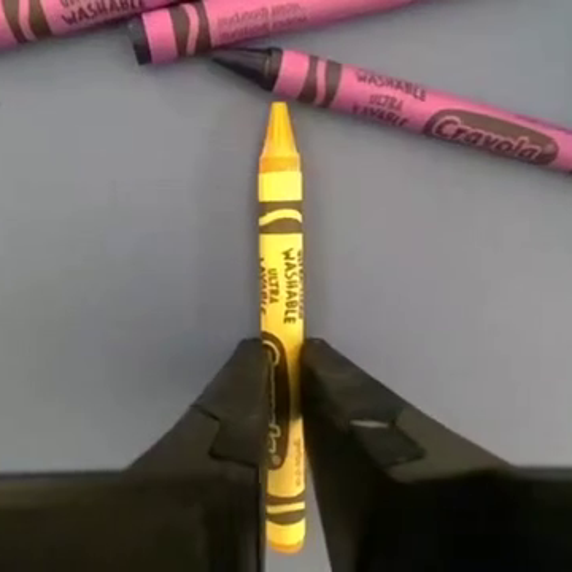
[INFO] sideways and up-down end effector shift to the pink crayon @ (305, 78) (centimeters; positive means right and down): +0, -6
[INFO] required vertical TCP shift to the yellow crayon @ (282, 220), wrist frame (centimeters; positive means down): -3
